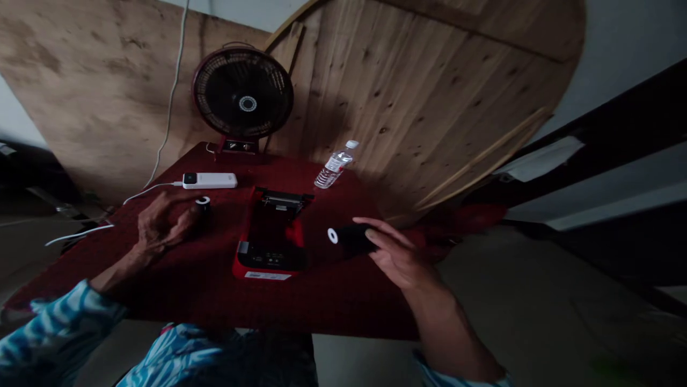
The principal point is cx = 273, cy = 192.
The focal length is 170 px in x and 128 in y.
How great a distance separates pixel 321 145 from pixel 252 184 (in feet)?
1.721

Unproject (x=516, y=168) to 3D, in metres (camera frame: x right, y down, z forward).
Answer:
(1.740, -0.224, 1.232)

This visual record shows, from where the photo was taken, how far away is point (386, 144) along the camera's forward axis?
2.972ft

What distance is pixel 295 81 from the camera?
27.09 inches

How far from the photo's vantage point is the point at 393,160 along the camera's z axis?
38.78 inches

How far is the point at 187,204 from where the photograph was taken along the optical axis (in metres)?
0.238

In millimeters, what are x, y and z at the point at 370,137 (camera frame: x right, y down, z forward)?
(496, -361, 875)

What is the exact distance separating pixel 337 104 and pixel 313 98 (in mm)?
111

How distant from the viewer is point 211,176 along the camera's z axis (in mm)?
514

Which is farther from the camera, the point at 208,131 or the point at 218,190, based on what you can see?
the point at 208,131

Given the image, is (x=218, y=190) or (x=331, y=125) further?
(x=331, y=125)

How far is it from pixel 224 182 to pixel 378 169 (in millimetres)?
924

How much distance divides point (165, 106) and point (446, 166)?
1578mm

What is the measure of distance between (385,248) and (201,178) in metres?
0.473

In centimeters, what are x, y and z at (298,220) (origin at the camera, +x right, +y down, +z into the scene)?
(5.6, 8.1, 37.4)

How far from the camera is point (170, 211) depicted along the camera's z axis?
0.225m

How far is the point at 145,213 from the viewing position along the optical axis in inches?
8.58

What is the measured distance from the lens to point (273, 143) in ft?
2.860

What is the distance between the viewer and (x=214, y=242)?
365 mm

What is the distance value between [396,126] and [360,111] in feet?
0.734
